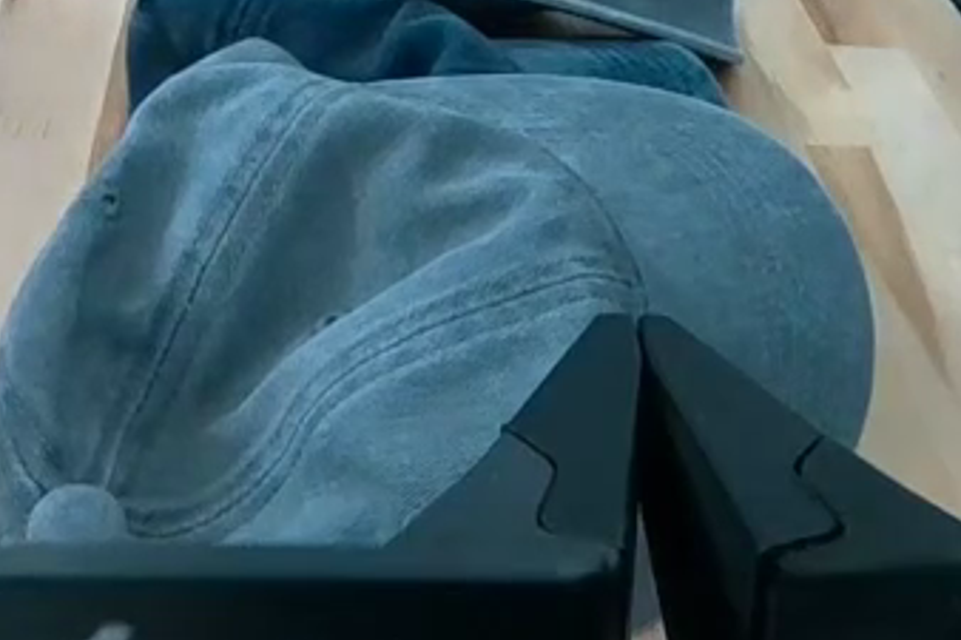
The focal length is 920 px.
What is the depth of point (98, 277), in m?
0.20
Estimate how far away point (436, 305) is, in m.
0.19
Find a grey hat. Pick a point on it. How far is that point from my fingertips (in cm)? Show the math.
Where the fingertips would meet: at (649, 365), depth ≈ 11.0 cm
Grey hat: at (339, 254), depth ≈ 21.1 cm
Forward = object depth - fingertip depth = 21.1 - 11.0 = 10.1 cm
Right of the fingertips ≈ -6.2 cm
Down from the fingertips ≈ -0.8 cm
Straight-line distance = √(forward² + right² + down²) = √(10.1² + (-6.2)² + (-0.8)²) = 11.9 cm
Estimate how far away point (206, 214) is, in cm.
20.9
